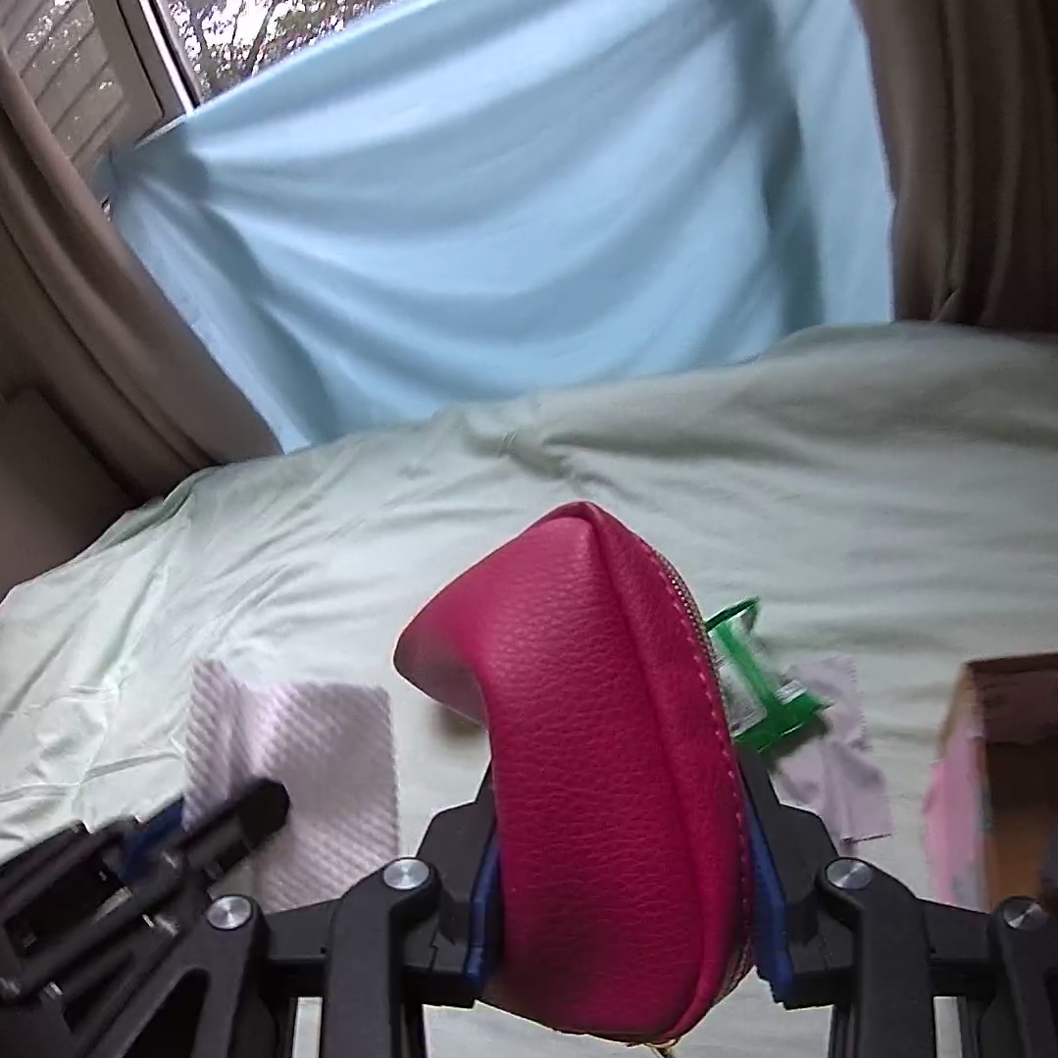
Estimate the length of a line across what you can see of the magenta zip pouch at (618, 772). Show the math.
Real span ~ 3.8 cm
Endpoints: (494, 802), (731, 745)
Span in the image = sqrt((731 - 494)**2 + (802 - 745)**2) = 244 px
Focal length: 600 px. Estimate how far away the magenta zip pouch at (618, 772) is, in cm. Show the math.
Distance = focal length * real span / span in the image = 600 * 3.8 / 244 = 9.3 cm
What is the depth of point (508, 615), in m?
0.097
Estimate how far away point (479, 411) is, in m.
0.721
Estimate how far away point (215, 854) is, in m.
0.119
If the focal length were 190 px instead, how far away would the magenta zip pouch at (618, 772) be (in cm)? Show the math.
Distance = focal length * real span / span in the image = 190 * 3.8 / 244 = 3.0 cm
